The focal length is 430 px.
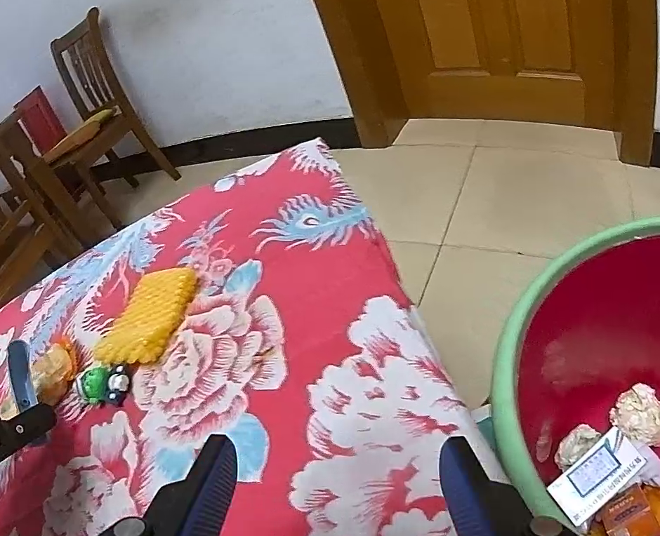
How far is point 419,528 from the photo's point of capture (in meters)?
0.148

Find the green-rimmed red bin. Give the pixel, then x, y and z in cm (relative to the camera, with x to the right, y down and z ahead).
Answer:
[499, 374], at (9.2, 5.6, 21.6)

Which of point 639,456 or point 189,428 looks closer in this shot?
point 189,428

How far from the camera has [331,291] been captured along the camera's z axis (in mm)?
262

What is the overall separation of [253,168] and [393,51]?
123.7 cm

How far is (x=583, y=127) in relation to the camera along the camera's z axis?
1.274m

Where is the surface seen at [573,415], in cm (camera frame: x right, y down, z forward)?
(23.9, 13.6, 35.4)

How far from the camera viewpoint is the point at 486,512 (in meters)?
0.075

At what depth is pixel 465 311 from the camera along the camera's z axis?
0.902 meters

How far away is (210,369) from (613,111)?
59.13 inches

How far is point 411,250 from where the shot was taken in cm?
109.1

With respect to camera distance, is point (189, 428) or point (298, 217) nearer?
point (189, 428)

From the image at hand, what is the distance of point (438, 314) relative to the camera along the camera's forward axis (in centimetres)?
92.0

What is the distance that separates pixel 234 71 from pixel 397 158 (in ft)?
2.302

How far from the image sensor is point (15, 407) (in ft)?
0.838

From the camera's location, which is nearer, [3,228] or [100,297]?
[100,297]

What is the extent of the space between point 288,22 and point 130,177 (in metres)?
1.231

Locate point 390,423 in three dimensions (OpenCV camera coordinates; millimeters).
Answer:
(28, 71, 187)
